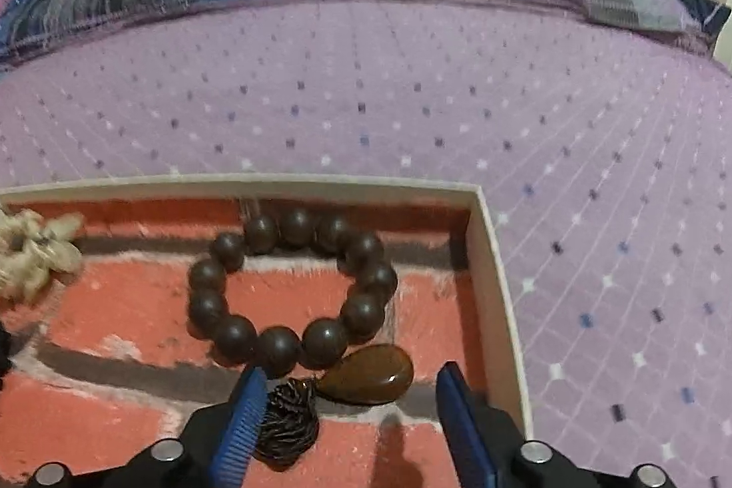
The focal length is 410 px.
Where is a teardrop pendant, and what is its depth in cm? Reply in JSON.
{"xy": [371, 375], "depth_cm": 15.6}
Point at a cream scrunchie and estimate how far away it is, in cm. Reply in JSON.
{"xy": [31, 254], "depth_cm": 18.6}
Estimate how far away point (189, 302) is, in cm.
17.9
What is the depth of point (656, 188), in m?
0.260
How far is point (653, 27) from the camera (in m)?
0.648
